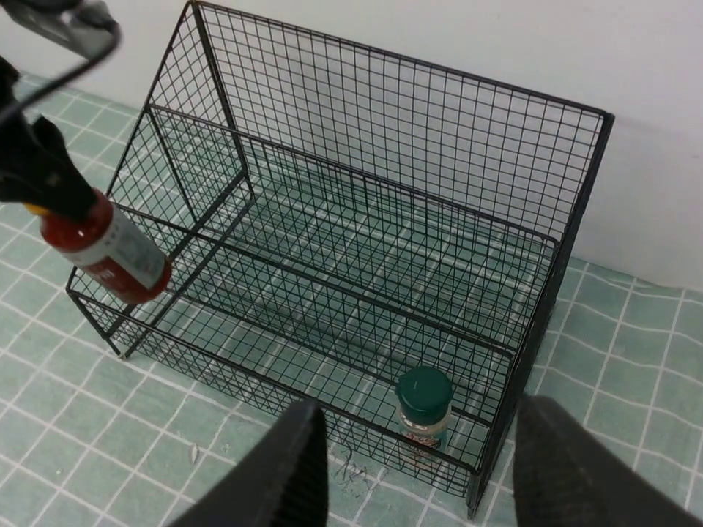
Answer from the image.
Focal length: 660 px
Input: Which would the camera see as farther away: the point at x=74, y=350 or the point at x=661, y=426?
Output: the point at x=74, y=350
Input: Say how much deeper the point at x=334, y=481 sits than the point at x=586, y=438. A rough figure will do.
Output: 464 mm
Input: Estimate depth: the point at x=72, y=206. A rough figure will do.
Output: 458 mm
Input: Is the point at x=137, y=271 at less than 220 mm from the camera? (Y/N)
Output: N
